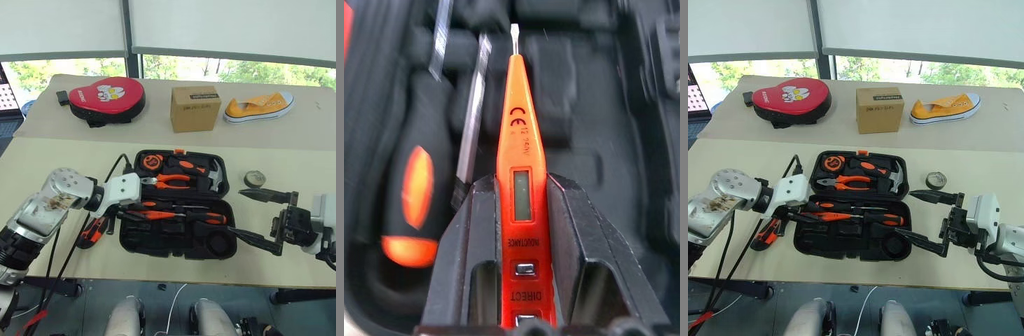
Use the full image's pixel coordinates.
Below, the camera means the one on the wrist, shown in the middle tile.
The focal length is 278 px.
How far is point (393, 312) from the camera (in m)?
0.10
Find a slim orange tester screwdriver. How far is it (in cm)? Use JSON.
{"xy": [516, 162], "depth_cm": 9.4}
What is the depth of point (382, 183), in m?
0.11
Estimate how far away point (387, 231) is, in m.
0.10
